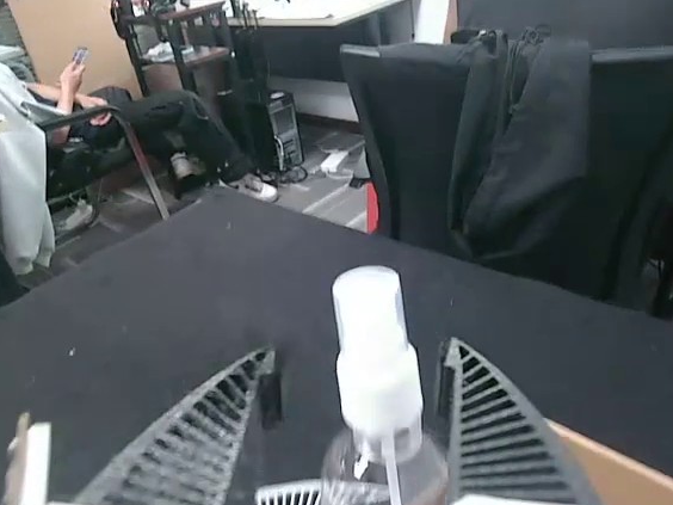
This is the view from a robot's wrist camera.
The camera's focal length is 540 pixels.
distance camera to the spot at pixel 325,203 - 2057 mm
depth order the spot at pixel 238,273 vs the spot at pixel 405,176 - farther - The spot at pixel 405,176
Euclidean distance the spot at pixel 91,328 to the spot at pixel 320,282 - 235 mm
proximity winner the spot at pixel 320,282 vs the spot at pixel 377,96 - The spot at pixel 320,282
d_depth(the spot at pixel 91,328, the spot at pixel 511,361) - 107 mm
